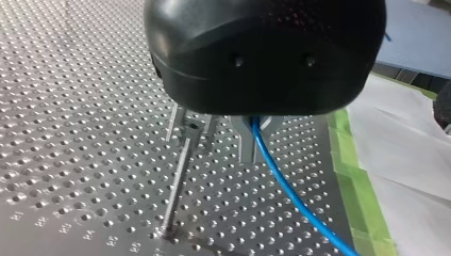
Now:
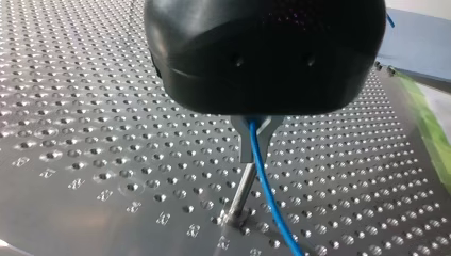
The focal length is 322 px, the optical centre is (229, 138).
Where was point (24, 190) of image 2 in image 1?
out of view
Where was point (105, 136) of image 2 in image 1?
[58, 171]
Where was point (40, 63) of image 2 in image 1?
out of view
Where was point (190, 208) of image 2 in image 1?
[133, 229]
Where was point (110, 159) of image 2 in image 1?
[64, 194]
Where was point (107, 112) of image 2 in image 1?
[56, 146]
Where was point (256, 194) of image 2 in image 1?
[185, 207]
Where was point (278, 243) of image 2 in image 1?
[199, 247]
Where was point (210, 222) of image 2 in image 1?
[147, 238]
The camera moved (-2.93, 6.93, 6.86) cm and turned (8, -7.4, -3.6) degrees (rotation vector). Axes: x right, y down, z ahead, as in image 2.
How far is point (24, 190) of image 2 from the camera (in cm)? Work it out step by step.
Match in image 1: out of view, so can't triangulate
Depth by eye ~ 19.1 cm
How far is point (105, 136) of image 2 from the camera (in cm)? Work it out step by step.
Match in image 1: (58, 171)
Lens distortion: small
Without the rotation = (58, 171) rotated by (-8, 7.4, 3.6) degrees = (102, 205)
Disparity in y = 205 - 136 = 69 px
Pixels from centre = 205 - 138 = 67 px
Depth = (focal length * move down - pixels from centre * move ahead) / disparity = (322 * 6.93 - 67 * 6.86) / 69 = (2231.46 - 459.62) / 69 = 1771.84 / 69 = 25.7 cm
